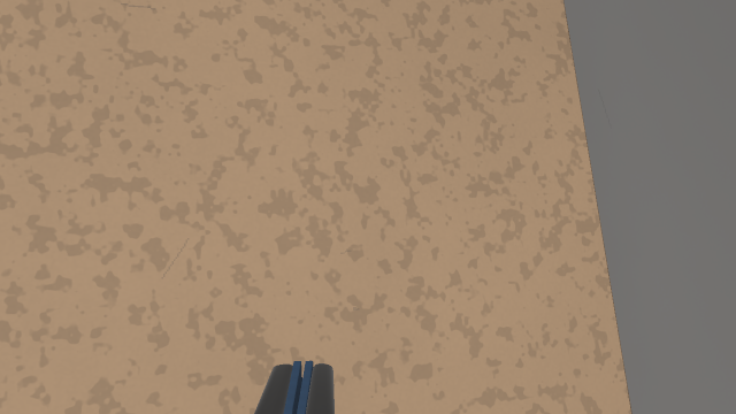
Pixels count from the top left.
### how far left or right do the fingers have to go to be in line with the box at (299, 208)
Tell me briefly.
About 0.1 inches left.

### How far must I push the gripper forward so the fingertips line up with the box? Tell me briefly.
Approx. 0.9 inches.

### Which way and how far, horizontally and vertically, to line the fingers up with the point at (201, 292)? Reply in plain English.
0.7 inches left and 0.4 inches up to line up with the point at (201, 292).

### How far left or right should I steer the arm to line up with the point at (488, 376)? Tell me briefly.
1.3 inches right.

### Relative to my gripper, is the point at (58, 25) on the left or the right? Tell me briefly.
I'd say left.

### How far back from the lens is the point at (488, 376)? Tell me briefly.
Somewhere near 5.1 inches.

